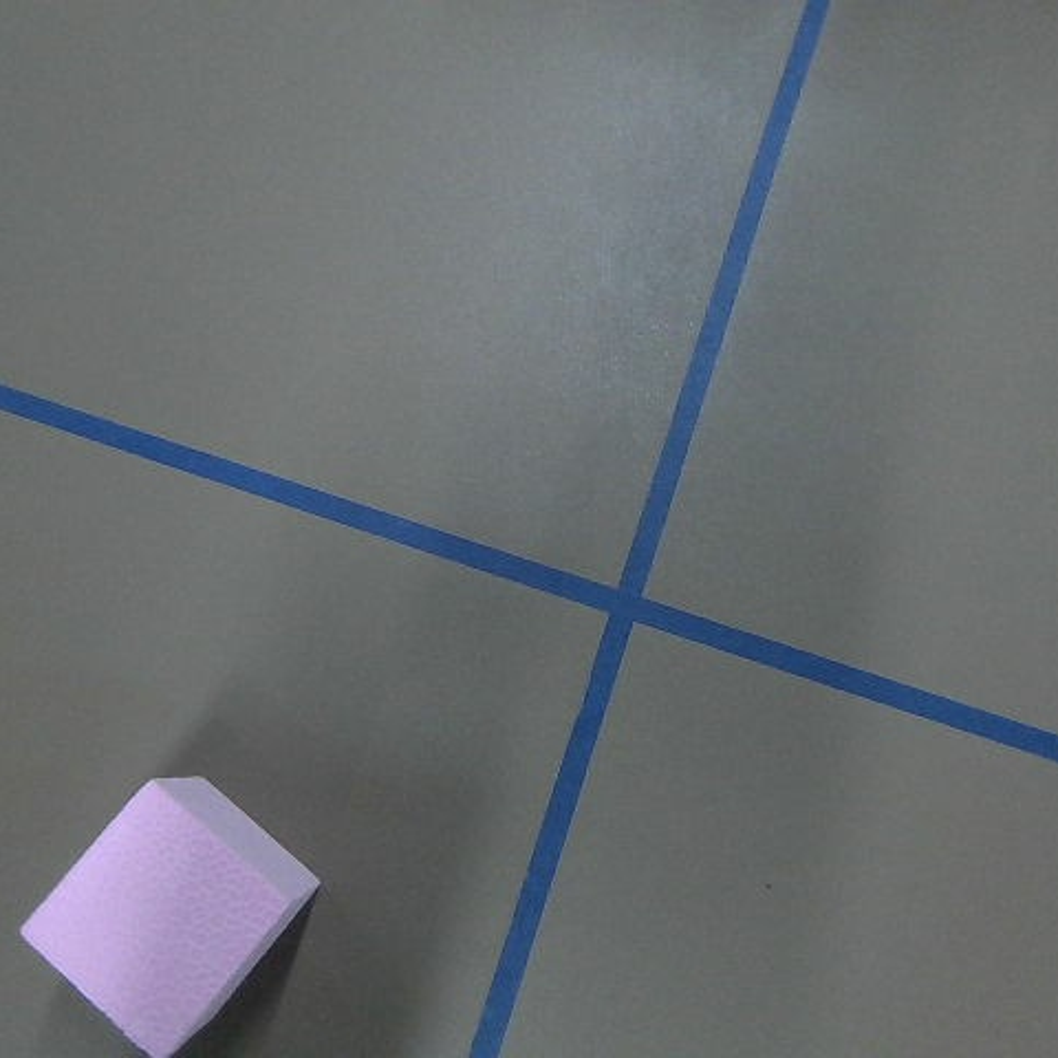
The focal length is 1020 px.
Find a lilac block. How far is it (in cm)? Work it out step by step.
Pixel: (186, 891)
Edge pixels: (94, 845), (243, 975)
Apparent size = sqrt((243 - 94)^2 + (975 - 845)^2) = 198 px
Actual size: about 6.2 cm
Depth = focal length * actual size / apparent size = 1020 * 6.2 / 198 = 31.9 cm
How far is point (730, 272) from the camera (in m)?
0.438
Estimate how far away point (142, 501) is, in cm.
41.3
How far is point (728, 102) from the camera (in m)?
0.458
